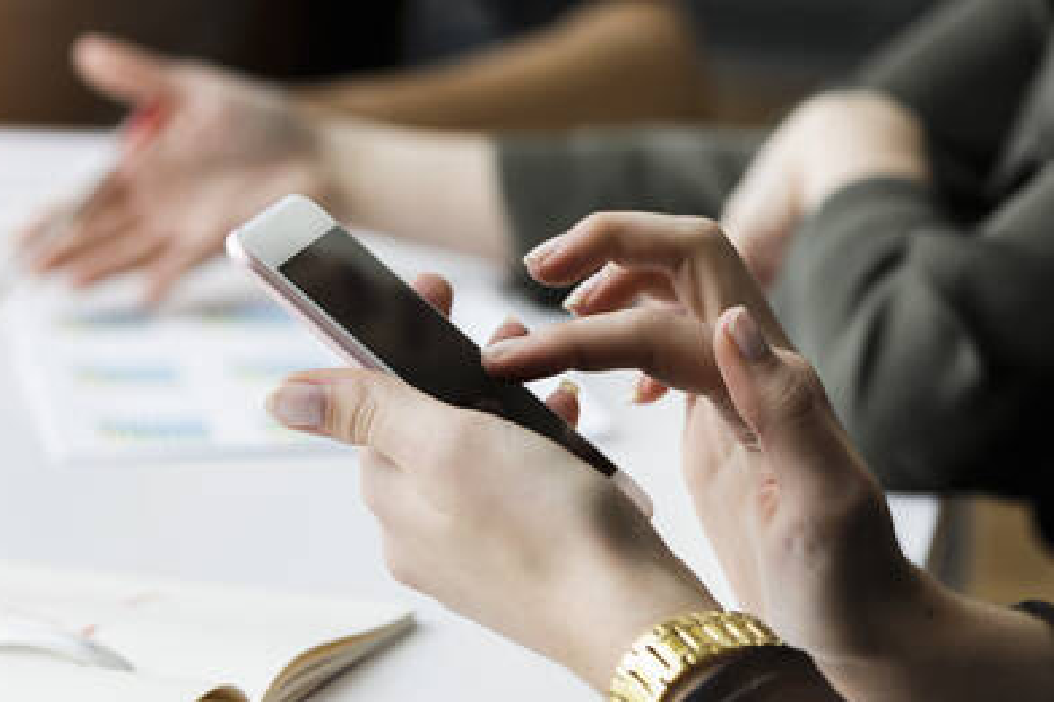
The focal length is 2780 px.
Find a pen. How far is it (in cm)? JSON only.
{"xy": [79, 205], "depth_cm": 125.5}
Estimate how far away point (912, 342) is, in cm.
99.6
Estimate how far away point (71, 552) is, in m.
0.893
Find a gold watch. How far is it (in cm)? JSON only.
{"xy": [670, 671], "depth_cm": 65.4}
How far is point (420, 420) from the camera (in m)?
0.681
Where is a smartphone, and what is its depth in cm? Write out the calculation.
Location: (388, 321)
Edge pixels: (243, 224), (646, 504)
Span in pixels = √((646 − 243)² + (504 − 224)²) = 491 px
Physical span ≈ 12.5 cm
Distance from the camera = focal length × physical span / span in pixels = 2780 × 12.5 / 491 = 70.8 cm
